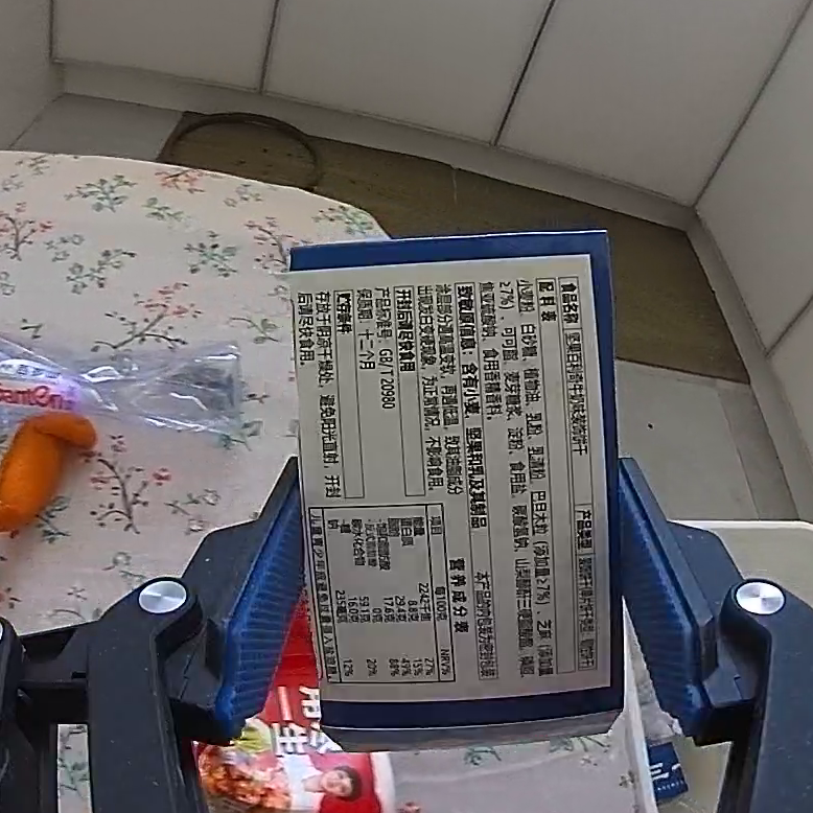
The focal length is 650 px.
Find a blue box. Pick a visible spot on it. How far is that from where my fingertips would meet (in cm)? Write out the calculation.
Where the fingertips would meet: at (463, 485), depth ≈ 13.1 cm
Blue box: at (462, 470), depth ≈ 10.5 cm
Ahead = object depth − fingertip depth = 10.5 − 13.1 = -2.6 cm
Right of the fingertips ≈ 0.0 cm
Down from the fingertips ≈ -0.9 cm
Straight-line distance = √(ahead² + right² + down²) = √((-2.6)² + 0.0² + (-0.9)²) = 2.8 cm
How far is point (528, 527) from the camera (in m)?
0.10
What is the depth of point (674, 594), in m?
0.08
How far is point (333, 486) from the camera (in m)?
0.10
